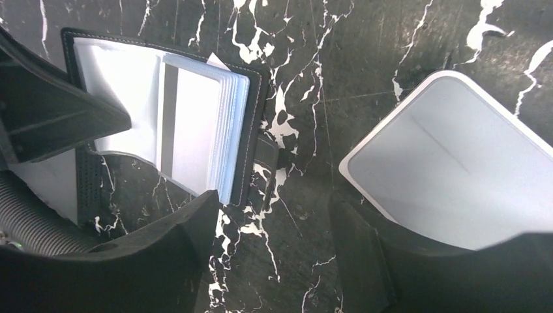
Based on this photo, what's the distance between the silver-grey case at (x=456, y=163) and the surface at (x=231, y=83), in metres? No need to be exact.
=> roughly 0.13m
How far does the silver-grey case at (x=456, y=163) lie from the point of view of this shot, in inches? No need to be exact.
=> Somewhere near 5in.
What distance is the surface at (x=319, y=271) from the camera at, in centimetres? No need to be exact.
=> It's roughly 20cm from the lens.
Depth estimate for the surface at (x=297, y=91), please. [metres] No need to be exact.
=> The camera is 0.17m from the surface at (x=297, y=91).
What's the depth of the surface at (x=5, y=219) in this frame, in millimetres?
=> Around 321mm.
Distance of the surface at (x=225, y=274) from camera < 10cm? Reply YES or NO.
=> NO
